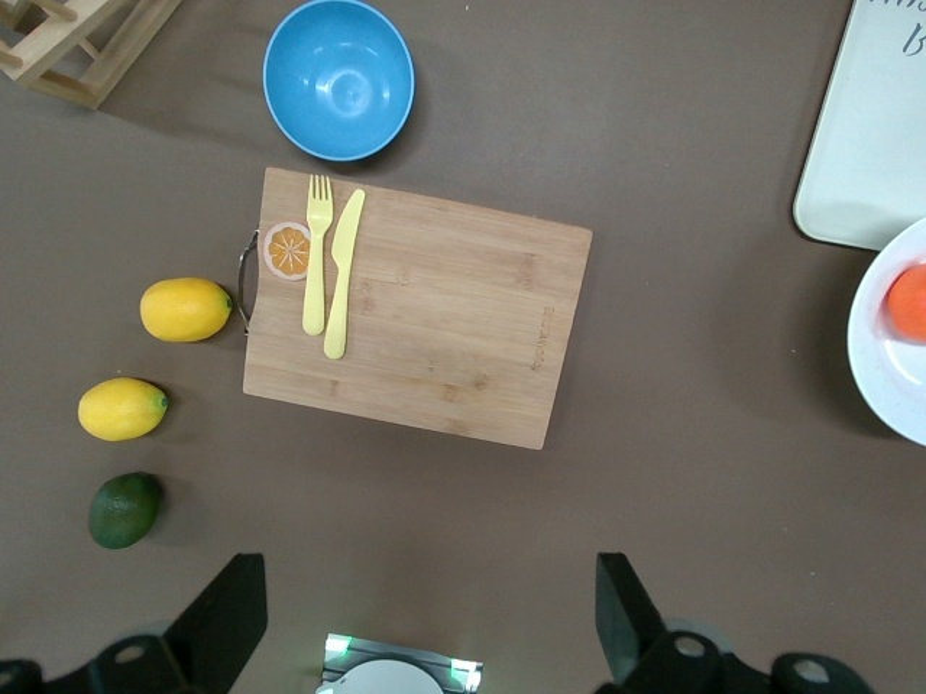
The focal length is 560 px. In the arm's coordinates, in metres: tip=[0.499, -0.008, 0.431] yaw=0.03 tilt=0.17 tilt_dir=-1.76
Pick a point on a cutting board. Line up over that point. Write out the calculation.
Cutting board: pixel (465, 289)
Where the gripper would land: (473, 308)
Error right in the image ≈ -0.007 m
Error up in the image ≈ 0.020 m
Image right, in the arm's axes = (cos(yaw), sin(yaw)) = (cos(0.03), sin(0.03)) = (1.000, 0.030)
Image up, in the arm's axes = (-sin(yaw), cos(yaw)) = (-0.030, 1.000)
Move = error right × image right + error up × image up = -0.007 × (1.000, 0.030) + 0.020 × (-0.030, 1.000) = (-0.008, 0.020) m
New position = tip + move = (0.499, -0.008) + (-0.008, 0.020) = (0.491, 0.012) m
Distance to move = √((-0.008)² + 0.020²) = 0.022 m
Lined up already (within 0.02 m)? 0.022 ≥ 0.02, so no
